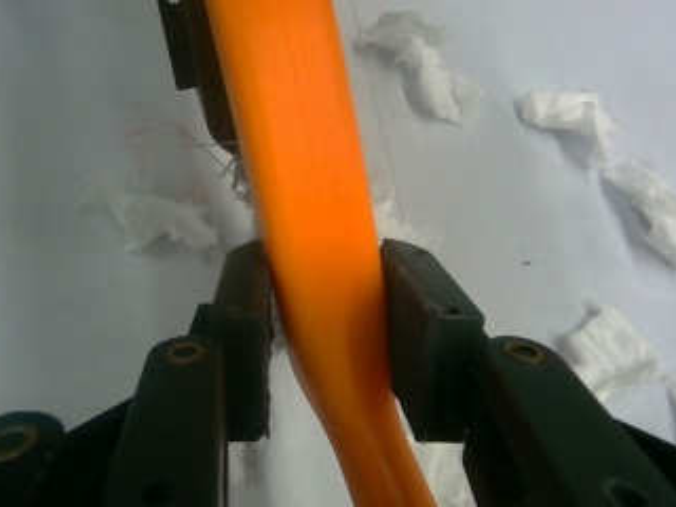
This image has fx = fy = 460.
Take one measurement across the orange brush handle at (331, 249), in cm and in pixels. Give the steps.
Physical span ≈ 2.2 cm
Edges: (270, 264), (377, 238)
Span in the image = √((377 - 270)² + (264 - 238)²) = 110 px
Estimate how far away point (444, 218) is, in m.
0.210
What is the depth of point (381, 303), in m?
0.092
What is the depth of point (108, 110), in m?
0.208
